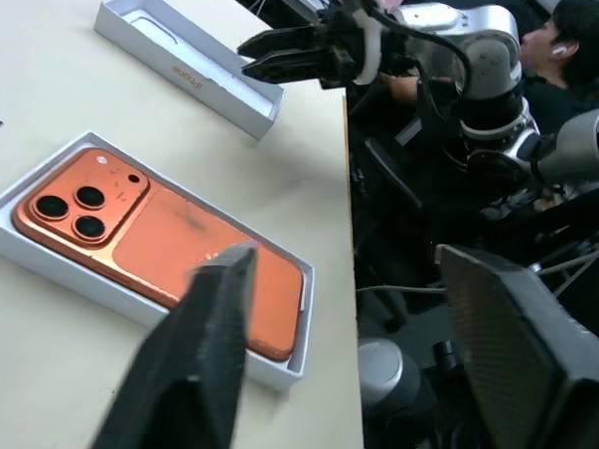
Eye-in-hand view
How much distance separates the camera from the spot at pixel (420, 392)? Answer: 409 mm.
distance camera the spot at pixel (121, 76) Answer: 315 mm.
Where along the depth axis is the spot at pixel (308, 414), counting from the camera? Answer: 230 mm.
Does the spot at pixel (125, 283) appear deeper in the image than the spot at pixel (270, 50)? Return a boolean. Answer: False
